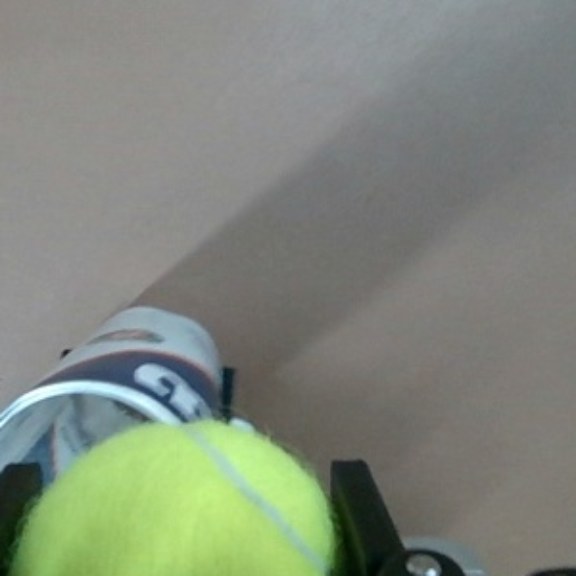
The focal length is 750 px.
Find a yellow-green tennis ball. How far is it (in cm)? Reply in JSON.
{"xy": [177, 557], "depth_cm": 11.2}
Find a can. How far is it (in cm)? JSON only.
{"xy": [146, 369], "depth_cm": 23.7}
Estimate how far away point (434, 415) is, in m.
0.405
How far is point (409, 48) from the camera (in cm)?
39.4
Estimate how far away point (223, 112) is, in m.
0.399
